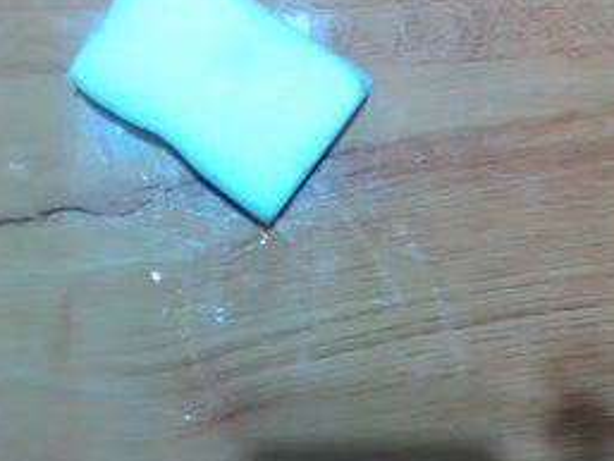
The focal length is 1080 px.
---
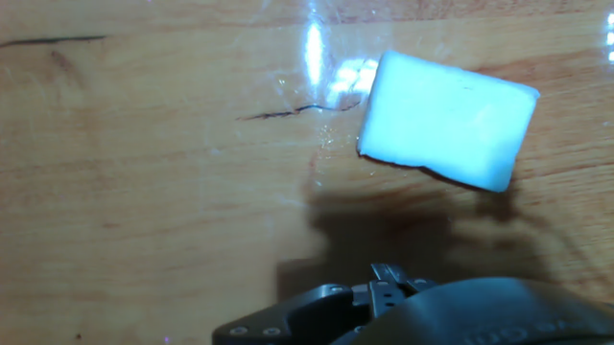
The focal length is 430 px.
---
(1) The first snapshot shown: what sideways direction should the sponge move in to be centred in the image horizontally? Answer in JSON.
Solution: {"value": "right"}
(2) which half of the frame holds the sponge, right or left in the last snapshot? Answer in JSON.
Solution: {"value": "right"}
